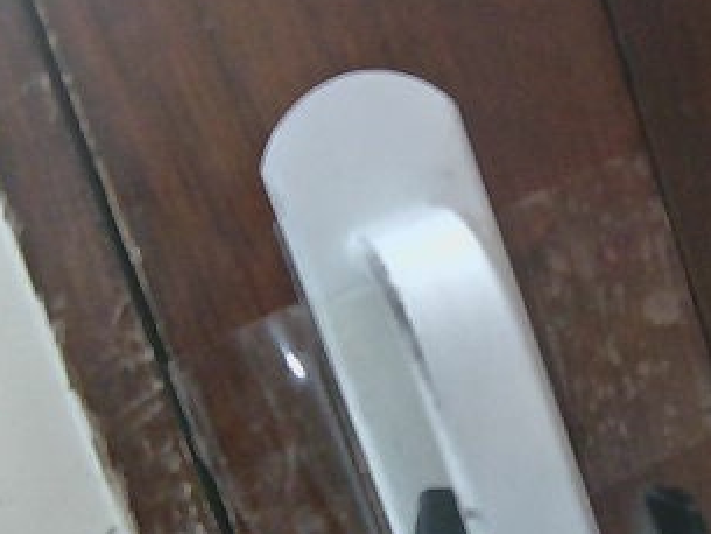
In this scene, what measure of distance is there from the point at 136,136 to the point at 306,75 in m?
0.025

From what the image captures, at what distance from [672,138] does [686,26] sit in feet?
0.058

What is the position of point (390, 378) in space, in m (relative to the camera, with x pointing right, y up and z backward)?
(0.005, -0.016, -0.157)

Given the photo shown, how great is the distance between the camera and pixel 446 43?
0.531 feet

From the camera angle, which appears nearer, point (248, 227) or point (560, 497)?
point (560, 497)

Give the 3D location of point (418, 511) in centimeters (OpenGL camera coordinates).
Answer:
(0.8, -3.2, -14.4)

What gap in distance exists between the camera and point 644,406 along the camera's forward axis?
169mm

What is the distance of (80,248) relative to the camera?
0.522ft

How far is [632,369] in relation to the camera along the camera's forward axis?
6.64 inches

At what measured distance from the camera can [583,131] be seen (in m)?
0.165

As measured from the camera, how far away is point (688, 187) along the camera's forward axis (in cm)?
16.8

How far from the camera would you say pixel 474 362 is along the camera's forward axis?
0.448 feet

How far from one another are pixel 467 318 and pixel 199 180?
0.154ft

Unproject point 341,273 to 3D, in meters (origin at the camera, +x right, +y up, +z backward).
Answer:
(-0.002, -0.001, -0.157)

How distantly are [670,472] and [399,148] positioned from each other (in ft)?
0.222

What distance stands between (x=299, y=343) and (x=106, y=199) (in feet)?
0.112

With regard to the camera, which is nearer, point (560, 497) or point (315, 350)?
point (560, 497)

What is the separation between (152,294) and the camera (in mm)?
160

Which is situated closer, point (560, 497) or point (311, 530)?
point (560, 497)

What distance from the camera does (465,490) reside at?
13.7 cm

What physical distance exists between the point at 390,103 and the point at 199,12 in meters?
0.030
